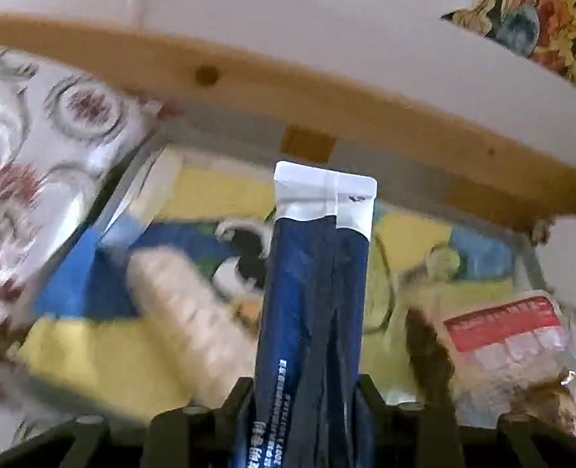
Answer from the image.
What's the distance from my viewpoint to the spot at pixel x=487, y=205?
19.2 inches
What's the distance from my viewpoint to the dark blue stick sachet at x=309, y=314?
5.8 inches
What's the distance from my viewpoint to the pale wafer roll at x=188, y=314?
10.4 inches
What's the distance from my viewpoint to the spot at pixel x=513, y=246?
16.9 inches
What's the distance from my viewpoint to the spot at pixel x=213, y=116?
17.0 inches
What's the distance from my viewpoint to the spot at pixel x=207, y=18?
17.5 inches
